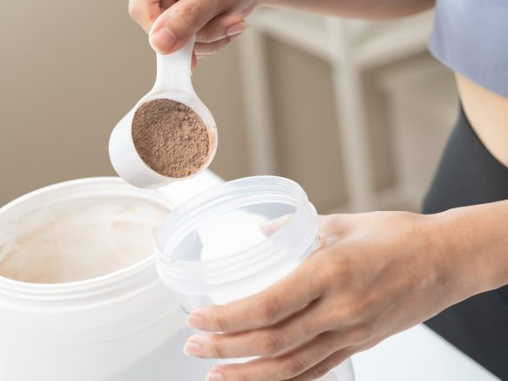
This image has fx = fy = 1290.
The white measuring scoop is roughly 5.6 centimeters across.
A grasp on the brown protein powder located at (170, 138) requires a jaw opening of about 5.2 centimeters.
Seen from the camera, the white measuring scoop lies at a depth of 78.4 centimeters.
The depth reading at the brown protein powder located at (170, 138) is 78.4 centimeters.
